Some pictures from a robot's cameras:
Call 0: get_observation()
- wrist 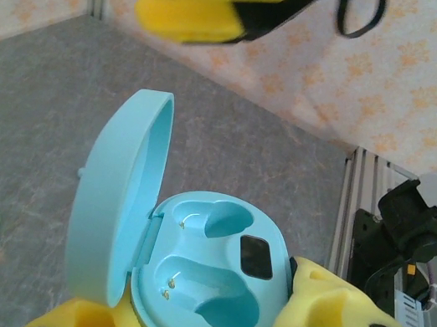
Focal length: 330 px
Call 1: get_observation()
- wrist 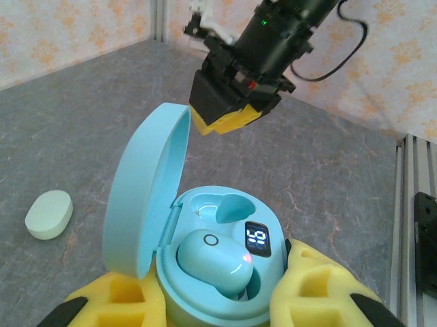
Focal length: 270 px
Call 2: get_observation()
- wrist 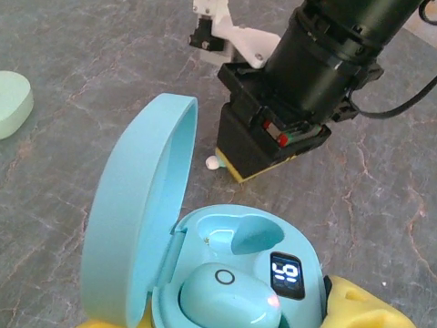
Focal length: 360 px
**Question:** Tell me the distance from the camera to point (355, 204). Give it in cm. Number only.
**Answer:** 32.7

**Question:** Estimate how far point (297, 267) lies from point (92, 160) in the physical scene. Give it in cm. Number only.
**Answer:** 24.0

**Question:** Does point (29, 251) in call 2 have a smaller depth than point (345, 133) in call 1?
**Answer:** yep

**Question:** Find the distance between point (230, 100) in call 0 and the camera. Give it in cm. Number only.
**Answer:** 72.9

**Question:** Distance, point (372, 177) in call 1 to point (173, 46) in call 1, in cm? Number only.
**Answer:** 60.9

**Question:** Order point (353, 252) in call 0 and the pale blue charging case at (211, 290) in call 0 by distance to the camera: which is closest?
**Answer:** pale blue charging case at (211, 290) in call 0

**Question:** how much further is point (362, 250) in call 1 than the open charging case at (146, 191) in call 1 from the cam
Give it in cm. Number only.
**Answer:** 32.1

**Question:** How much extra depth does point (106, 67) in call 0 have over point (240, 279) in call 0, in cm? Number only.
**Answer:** 58.3

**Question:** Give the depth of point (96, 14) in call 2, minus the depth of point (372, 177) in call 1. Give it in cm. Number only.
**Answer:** -8.8

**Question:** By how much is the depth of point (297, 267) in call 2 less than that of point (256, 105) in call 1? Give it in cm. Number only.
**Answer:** 20.8

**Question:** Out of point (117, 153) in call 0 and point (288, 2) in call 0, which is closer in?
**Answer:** point (117, 153) in call 0

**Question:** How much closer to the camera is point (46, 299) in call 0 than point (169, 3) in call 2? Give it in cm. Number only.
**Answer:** 12.0

